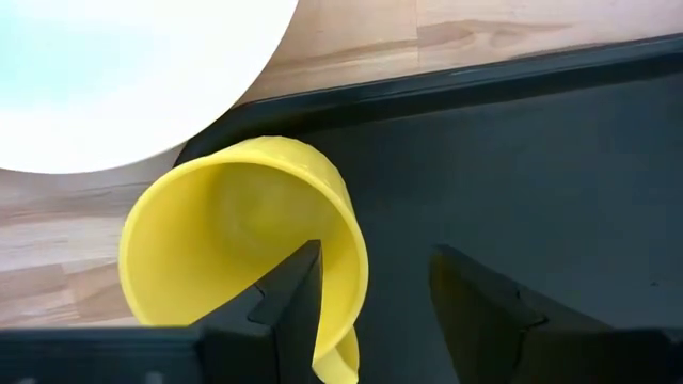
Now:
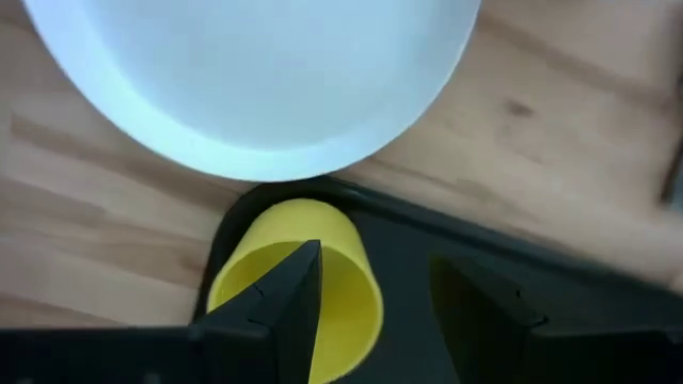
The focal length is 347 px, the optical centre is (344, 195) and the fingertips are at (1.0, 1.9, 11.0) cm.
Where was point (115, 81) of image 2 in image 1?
out of view
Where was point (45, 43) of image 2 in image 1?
out of view
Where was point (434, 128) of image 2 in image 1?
out of view
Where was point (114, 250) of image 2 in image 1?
[97, 300]
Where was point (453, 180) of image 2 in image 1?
[411, 35]
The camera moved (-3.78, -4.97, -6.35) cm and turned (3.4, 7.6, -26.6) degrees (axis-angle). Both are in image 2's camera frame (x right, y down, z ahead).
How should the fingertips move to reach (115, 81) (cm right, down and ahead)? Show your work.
Match in image 1: out of view, so can't triangulate
Estimated depth ≈ 23.3 cm
Right of the camera ≈ -15.6 cm
Down from the camera ≈ -7.8 cm
Offset = (right, down, depth) − fingertips = (-15.6, -7.8, 23.3) − (1.0, 1.9, 11.0) = (-16.6, -9.7, 12.3) cm
Would closing now pinch that exact spot? no
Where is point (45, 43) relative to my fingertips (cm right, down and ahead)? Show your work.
Match in image 1: out of view, so can't triangulate
Estimated depth ≈ 21.5 cm
Right of the camera ≈ -18.8 cm
Down from the camera ≈ -9.6 cm
Offset = (right, down, depth) − fingertips = (-18.8, -9.6, 21.5) − (1.0, 1.9, 11.0) = (-19.8, -11.5, 10.5) cm
Would closing now pinch that exact spot? no
